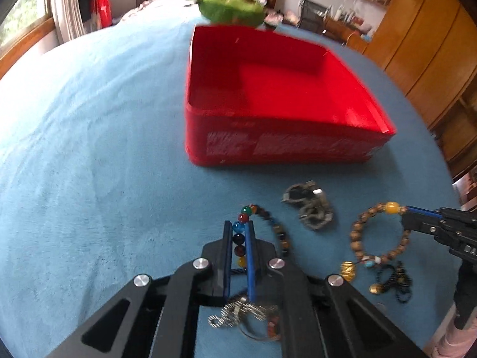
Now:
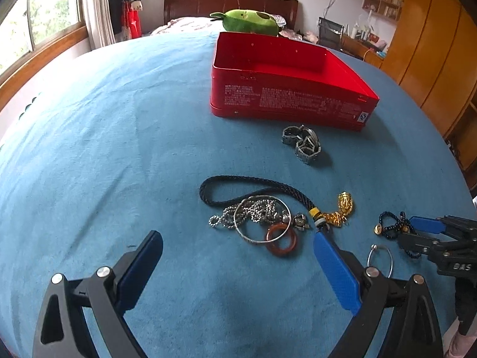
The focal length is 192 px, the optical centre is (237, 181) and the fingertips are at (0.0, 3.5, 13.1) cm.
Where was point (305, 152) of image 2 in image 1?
[313, 222]
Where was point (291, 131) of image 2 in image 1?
[296, 191]
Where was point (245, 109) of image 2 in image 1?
[234, 158]
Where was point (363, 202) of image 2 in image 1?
[363, 262]
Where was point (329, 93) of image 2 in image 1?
[342, 133]
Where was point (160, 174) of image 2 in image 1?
[140, 272]
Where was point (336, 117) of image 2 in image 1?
[343, 155]
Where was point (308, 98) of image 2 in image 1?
[316, 141]
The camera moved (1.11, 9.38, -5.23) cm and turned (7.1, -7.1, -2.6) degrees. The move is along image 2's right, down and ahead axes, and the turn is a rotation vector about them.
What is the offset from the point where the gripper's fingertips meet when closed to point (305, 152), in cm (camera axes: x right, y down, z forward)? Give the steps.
Match in image 1: (313, 222)
Lens distortion: small
Without the rotation = (313, 222) rotated by (-7.1, 7.1, 2.6) degrees = (343, 255)
Disparity in y = 255 - 152 = 103 px
Pixels from centre = 255 - 181 = 74 px
Depth = (focal length * move down - pixels from centre * move ahead) / disparity = (192 * 9.38 - 74 * (-5.23)) / 103 = (1800.96 - (-387.02)) / 103 = 2187.98 / 103 = 21.2 cm
Right of the camera: about 8.0 cm
Down from the camera: about -3.5 cm
Offset = (right, down, depth) - fingertips = (8.0, -3.5, 21.2) - (0.0, 3.5, 13.1) = (8.0, -7.0, 8.1) cm
Between the fingers? no
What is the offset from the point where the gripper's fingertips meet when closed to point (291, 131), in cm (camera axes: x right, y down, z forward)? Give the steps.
Match in image 1: (296, 191)
Lens distortion: small
Without the rotation = (296, 191) rotated by (-7.1, 7.1, 2.6) degrees = (323, 220)
Disparity in y = 220 - 131 = 89 px
Pixels from centre = 220 - 181 = 39 px
Depth = (focal length * move down - pixels from centre * move ahead) / disparity = (192 * 9.38 - 39 * (-5.23)) / 89 = (1800.96 - (-203.97)) / 89 = 2004.93 / 89 = 22.5 cm
Right of the camera: about 6.7 cm
Down from the camera: about -6.3 cm
Offset = (right, down, depth) - fingertips = (6.7, -6.3, 22.5) - (0.0, 3.5, 13.1) = (6.7, -9.8, 9.4) cm
Between the fingers? no
